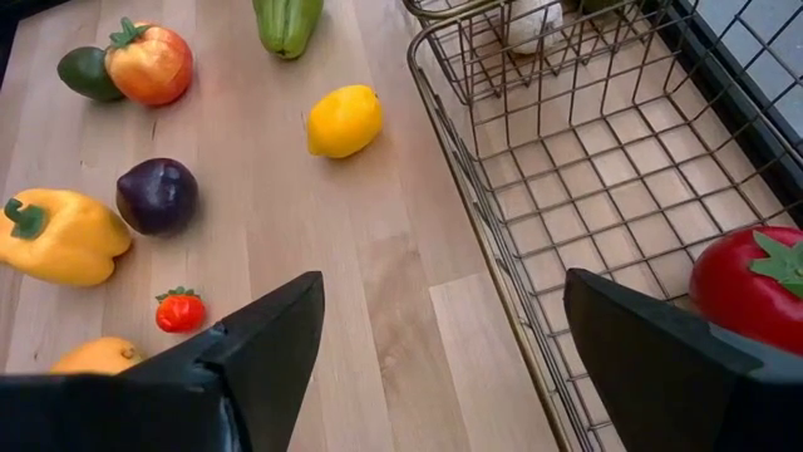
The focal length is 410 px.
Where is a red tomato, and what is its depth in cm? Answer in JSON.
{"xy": [182, 309], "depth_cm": 31.0}
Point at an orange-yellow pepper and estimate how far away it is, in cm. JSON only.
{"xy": [65, 234], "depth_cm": 31.8}
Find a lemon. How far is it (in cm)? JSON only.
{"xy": [344, 124], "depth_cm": 32.5}
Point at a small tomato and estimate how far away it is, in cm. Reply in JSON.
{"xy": [148, 55], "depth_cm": 39.4}
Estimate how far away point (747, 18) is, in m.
0.325
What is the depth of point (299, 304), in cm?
8.8
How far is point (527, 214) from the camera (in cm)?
30.6
